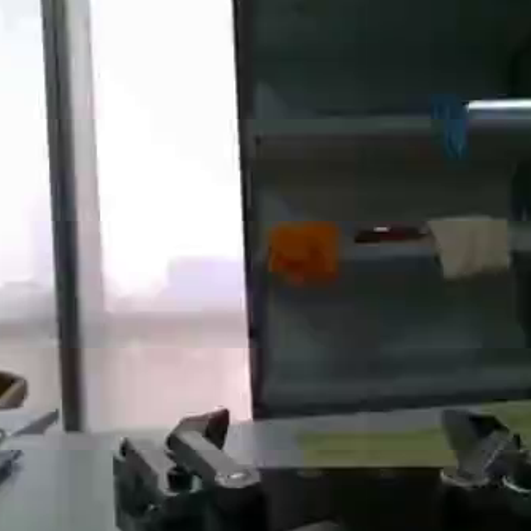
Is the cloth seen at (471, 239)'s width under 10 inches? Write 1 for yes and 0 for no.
1
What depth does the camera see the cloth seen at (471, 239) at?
The depth is 137.8 centimeters.
